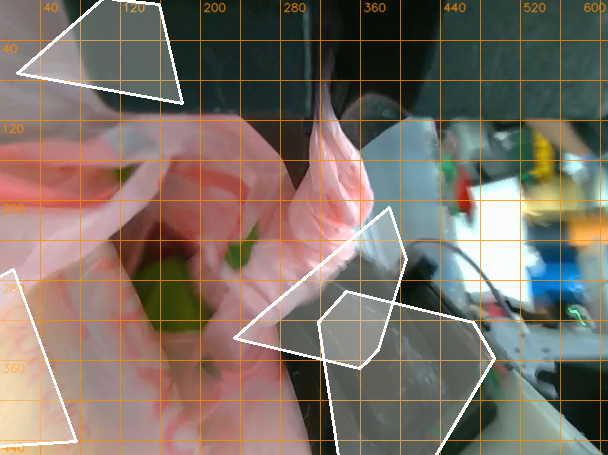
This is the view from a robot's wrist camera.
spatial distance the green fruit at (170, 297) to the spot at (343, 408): 8 cm
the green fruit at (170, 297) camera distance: 15 cm
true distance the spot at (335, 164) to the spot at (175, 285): 9 cm
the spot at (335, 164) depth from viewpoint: 10 cm
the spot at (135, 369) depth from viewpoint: 13 cm
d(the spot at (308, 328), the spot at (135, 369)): 6 cm
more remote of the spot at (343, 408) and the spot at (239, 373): the spot at (239, 373)
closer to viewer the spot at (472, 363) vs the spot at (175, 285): the spot at (472, 363)
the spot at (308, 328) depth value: 14 cm
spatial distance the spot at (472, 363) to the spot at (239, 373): 8 cm
